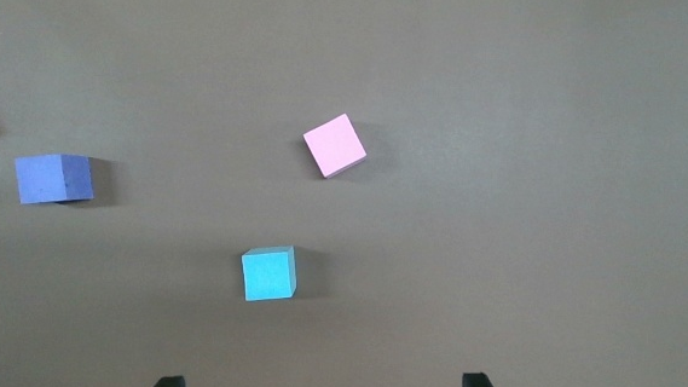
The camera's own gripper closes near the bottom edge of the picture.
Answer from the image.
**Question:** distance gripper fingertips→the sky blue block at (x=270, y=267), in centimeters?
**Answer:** 43.4 cm

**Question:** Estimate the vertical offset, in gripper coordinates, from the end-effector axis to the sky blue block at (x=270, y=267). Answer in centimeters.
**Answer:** down: 6.2 cm

